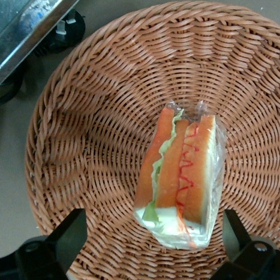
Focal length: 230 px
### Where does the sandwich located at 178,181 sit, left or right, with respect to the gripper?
Pretty sure it's right.

